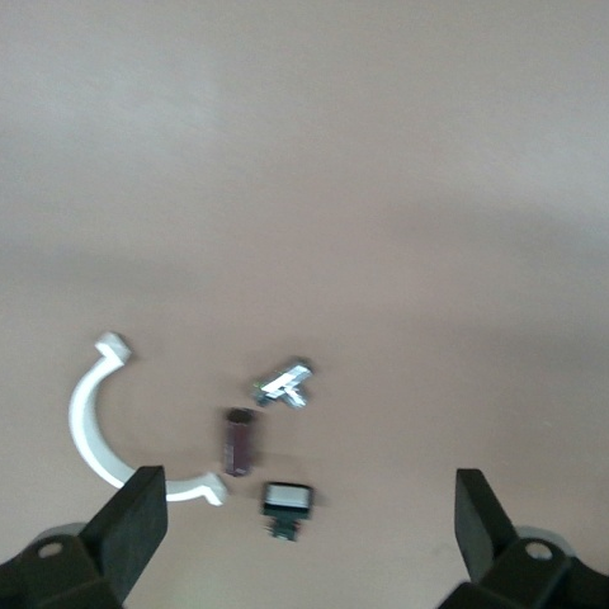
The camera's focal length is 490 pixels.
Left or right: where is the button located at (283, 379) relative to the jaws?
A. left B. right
A
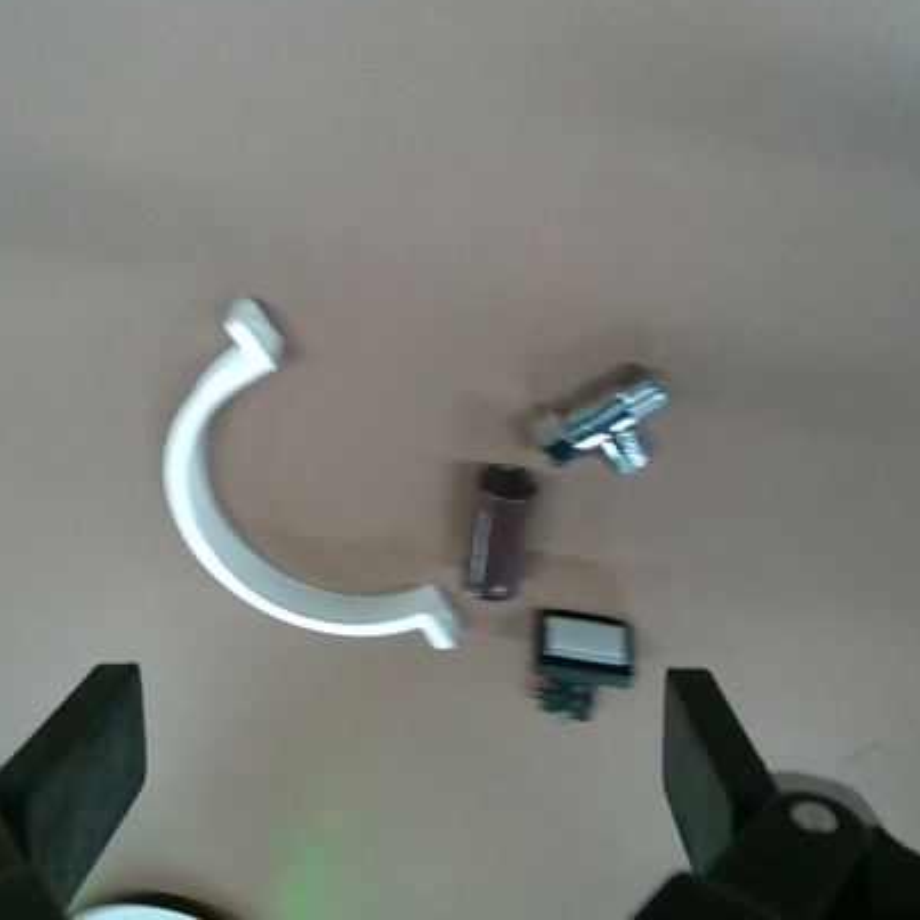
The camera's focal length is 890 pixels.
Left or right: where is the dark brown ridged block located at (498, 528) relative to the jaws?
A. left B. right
B
